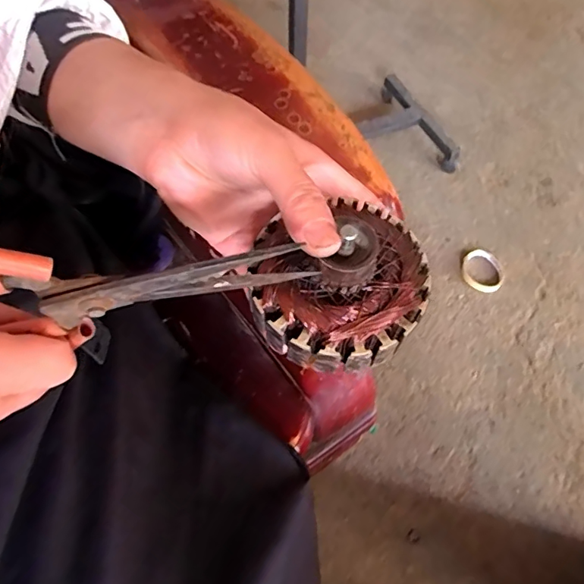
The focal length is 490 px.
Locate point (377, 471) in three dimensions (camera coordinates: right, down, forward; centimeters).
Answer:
(12.9, 27.2, 74.6)

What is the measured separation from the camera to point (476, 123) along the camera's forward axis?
1.142m

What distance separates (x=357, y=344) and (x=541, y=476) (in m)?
0.679

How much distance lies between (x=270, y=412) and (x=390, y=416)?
378mm

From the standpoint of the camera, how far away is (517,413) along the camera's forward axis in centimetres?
79.9

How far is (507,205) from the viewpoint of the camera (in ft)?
3.386

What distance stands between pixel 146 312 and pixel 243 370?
12.0cm

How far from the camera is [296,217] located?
0.214 m

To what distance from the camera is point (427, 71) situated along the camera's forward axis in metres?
1.297

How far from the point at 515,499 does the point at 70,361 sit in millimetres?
718

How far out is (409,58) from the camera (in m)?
1.317

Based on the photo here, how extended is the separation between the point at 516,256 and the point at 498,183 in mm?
189

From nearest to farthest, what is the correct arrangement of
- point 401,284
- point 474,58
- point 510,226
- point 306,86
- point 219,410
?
point 401,284, point 306,86, point 219,410, point 510,226, point 474,58

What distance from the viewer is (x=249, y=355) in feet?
1.732

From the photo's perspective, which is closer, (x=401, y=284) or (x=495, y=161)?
(x=401, y=284)

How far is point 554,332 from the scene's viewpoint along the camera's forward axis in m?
0.888

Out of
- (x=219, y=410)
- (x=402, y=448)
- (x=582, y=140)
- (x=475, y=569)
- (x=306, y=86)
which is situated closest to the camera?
(x=306, y=86)

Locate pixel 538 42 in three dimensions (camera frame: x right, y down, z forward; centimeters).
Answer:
(70.5, -71.4, 140.8)

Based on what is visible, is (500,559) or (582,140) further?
(582,140)

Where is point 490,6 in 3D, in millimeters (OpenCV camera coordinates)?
(613, -883, 1523)

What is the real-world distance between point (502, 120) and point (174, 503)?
1157 mm

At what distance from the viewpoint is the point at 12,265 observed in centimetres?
17.9

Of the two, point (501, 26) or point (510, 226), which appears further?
point (501, 26)
